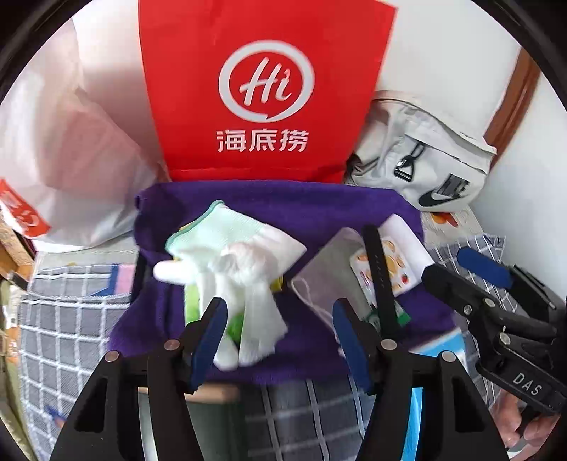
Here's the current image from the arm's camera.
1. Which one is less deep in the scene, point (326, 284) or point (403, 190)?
Point (326, 284).
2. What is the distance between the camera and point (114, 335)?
13.1 cm.
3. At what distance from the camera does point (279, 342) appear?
18.8 cm.
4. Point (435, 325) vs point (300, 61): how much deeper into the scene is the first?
4.4 cm.
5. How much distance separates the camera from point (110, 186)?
17.0 cm.
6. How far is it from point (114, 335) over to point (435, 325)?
31.1 cm.
